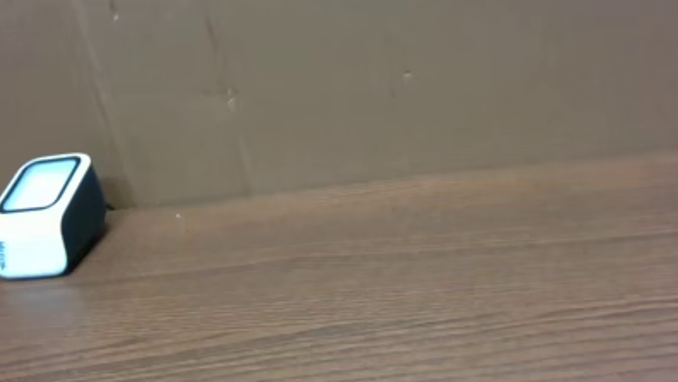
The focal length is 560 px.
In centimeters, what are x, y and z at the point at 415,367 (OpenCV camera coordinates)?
(4.8, 11.4, 35.6)

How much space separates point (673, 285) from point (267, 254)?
323mm

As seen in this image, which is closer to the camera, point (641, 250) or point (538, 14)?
point (641, 250)

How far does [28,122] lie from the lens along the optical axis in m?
0.64

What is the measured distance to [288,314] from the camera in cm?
42.7

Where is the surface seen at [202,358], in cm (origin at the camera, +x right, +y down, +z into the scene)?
(-9.9, 12.2, 39.3)

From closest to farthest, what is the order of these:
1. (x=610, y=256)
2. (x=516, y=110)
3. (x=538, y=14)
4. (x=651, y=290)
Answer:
(x=651, y=290) < (x=610, y=256) < (x=538, y=14) < (x=516, y=110)

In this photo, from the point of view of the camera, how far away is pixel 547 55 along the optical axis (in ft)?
1.88

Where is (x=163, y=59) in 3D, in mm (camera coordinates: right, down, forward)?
(-192, -143, 598)

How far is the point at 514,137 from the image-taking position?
608 millimetres

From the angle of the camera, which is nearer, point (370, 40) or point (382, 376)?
point (382, 376)

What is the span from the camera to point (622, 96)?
0.58m

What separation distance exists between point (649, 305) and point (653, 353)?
48 mm

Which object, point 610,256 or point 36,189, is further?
point 36,189

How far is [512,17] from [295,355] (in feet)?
1.27

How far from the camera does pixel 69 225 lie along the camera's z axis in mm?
537

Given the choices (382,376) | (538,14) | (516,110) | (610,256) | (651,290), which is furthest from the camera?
(516,110)

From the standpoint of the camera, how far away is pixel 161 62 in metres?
0.60

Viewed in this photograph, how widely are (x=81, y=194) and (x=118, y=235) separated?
6.8 centimetres

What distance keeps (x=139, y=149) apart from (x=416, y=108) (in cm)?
32.3

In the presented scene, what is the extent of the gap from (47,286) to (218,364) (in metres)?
0.24

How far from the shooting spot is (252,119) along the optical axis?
0.62 m

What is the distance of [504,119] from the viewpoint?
601mm
